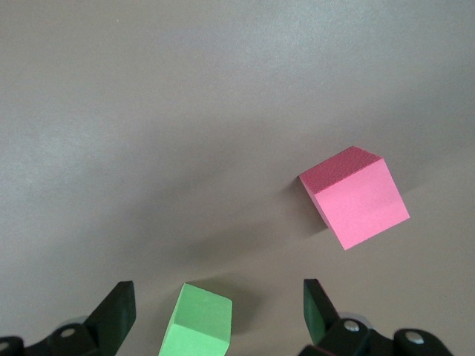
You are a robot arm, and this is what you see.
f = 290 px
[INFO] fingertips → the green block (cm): 14
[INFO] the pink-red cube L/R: right
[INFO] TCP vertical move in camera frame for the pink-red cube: up
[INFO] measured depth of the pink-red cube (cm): 23
